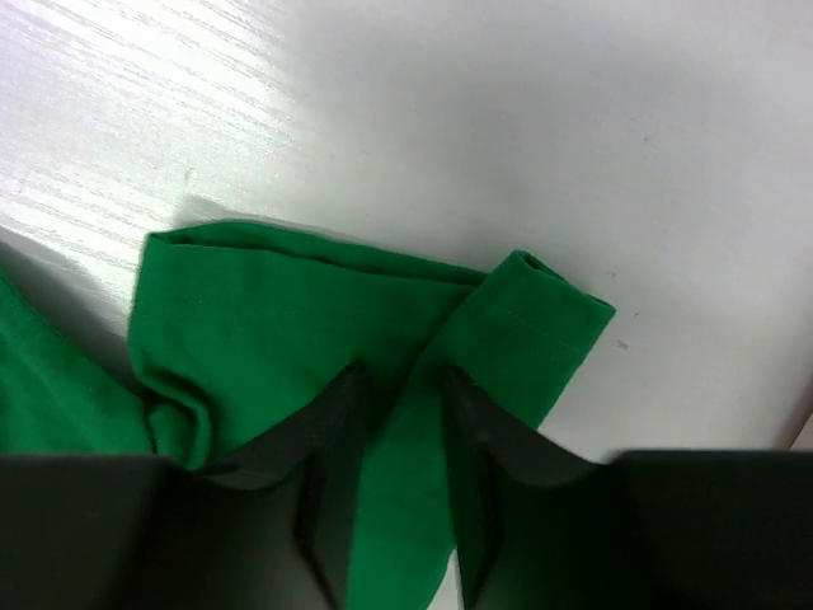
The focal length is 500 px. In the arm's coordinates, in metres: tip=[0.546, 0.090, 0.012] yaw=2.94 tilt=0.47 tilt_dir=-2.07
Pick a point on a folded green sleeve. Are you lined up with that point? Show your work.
Folded green sleeve: at (534, 317)
Where the gripper would land: (402, 373)
Gap right in the image ≈ 0.037 m
Gap up in the image ≈ 0.018 m
Image right, in the arm's axes = (cos(yaw), sin(yaw)) = (cos(2.94), sin(2.94)) = (-0.980, 0.200)
Image up, in the arm's axes = (-sin(yaw), cos(yaw)) = (-0.200, -0.980)
Move = gap right · image right + gap up · image up = 0.037 · (-0.980, 0.200) + 0.018 · (-0.200, -0.980) = (-0.040, -0.010) m
New position = tip + move = (0.546, 0.090) + (-0.040, -0.010) = (0.506, 0.080) m
Distance to move = √((-0.040)² + (-0.010)²) = 0.041 m
Lined up (within 0.02 m)? 0.041 ≥ 0.02, so no
